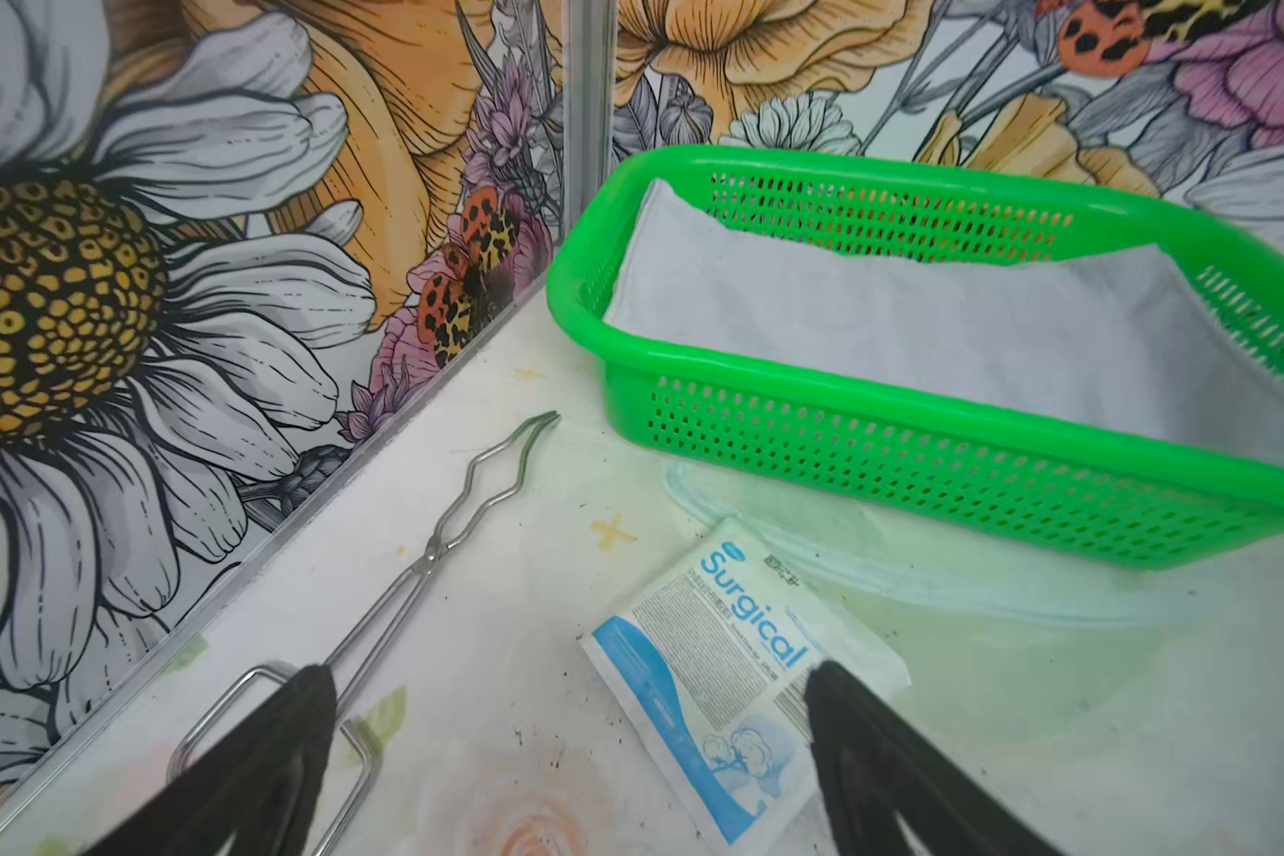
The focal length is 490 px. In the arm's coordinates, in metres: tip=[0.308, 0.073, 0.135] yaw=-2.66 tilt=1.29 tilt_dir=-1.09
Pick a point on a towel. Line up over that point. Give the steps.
Towel: at (1093, 341)
Going straight down, the gripper lands at: (570, 833)
Offset right in the image: about 0.312 m
Offset up in the image: about 0.201 m
Image right, in the arm's axes = (cos(yaw), sin(yaw)) = (cos(-2.66), sin(-2.66)) = (-0.886, -0.463)
Image up, in the arm's axes = (-sin(yaw), cos(yaw)) = (0.463, -0.886)
Move = offset right * image right + offset up * image up = 0.312 * (-0.886, -0.463) + 0.201 * (0.463, -0.886) = (-0.183, -0.323) m
New position = tip + move = (0.308, 0.073) + (-0.183, -0.323) = (0.125, -0.250) m
Length of the move = sqrt((-0.183)^2 + (-0.323)^2) = 0.371 m
Already lined up (within 0.02 m)? 0.371 >= 0.02, so no
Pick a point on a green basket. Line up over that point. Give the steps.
Green basket: at (1118, 498)
Going straight down, the gripper lands at: (570, 833)
Offset right in the image: about 0.229 m
Offset up in the image: about 0.090 m
Image right, in the arm's axes = (cos(yaw), sin(yaw)) = (cos(-2.66), sin(-2.66)) = (-0.886, -0.463)
Image up, in the arm's axes = (-sin(yaw), cos(yaw)) = (0.463, -0.886)
Move = offset right * image right + offset up * image up = 0.229 * (-0.886, -0.463) + 0.090 * (0.463, -0.886) = (-0.161, -0.186) m
New position = tip + move = (0.308, 0.073) + (-0.161, -0.186) = (0.147, -0.113) m
Length of the move = sqrt((-0.161)^2 + (-0.186)^2) = 0.246 m
Already lined up (within 0.02 m)? 0.246 >= 0.02, so no
